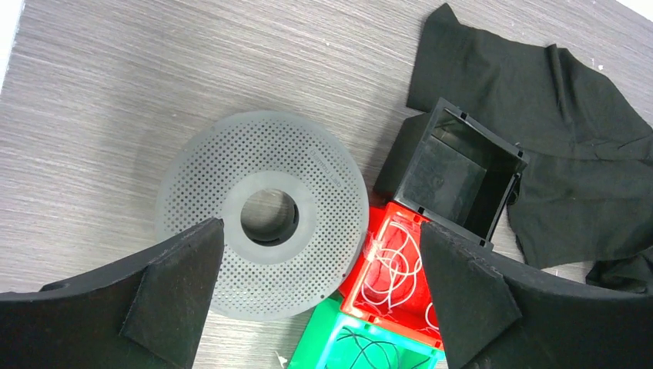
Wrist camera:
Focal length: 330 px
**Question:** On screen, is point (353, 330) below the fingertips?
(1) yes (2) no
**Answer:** 1

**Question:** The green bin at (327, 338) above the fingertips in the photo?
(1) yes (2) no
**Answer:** 2

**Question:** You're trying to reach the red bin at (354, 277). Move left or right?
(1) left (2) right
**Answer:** 2

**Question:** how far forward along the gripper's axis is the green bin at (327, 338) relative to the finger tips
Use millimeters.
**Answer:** 14 mm

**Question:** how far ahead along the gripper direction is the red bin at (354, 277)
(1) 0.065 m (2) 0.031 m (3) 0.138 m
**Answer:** 1

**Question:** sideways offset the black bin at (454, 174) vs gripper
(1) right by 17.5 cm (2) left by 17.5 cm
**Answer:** 1

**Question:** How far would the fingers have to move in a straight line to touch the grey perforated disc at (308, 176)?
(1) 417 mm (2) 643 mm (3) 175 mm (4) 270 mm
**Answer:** 3

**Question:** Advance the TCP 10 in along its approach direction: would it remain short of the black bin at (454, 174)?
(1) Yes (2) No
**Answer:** 2

